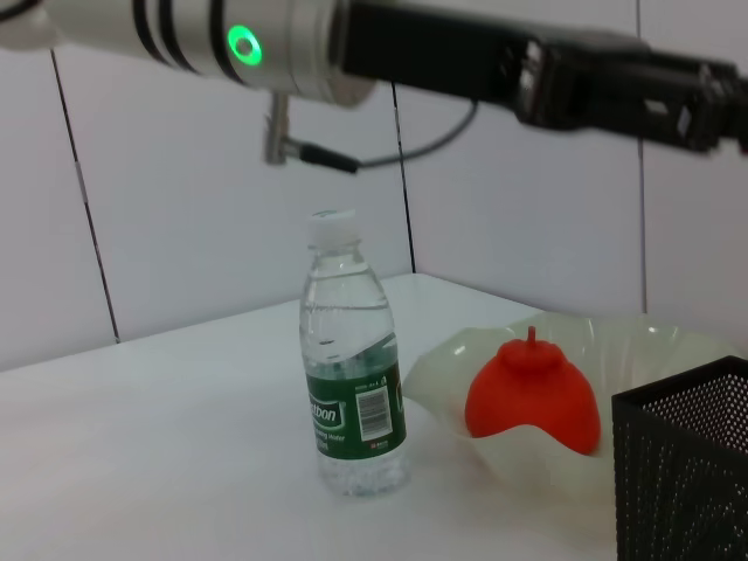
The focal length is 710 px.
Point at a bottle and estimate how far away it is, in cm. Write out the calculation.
Pixel: (352, 374)
Edge pixels: (330, 214), (370, 493)
Size in pixels = √((370 − 330)² + (493 − 214)²) = 282 px
Real size ≈ 17.6 cm
Depth = focal length × real size ÷ size in pixels = 710 × 17.6 ÷ 282 = 44.3 cm
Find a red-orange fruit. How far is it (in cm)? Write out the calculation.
Pixel: (528, 394)
Edge pixels: (475, 377), (594, 396)
Size in pixels = √((594 − 475)² + (396 − 377)²) = 121 px
Real size ≈ 7.7 cm
Depth = focal length × real size ÷ size in pixels = 710 × 7.7 ÷ 121 = 45.2 cm
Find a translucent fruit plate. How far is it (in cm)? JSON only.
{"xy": [631, 350], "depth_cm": 53.3}
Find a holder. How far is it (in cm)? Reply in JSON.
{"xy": [684, 462], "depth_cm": 26.4}
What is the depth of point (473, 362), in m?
0.54
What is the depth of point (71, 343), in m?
0.81
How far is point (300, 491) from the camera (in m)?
0.46
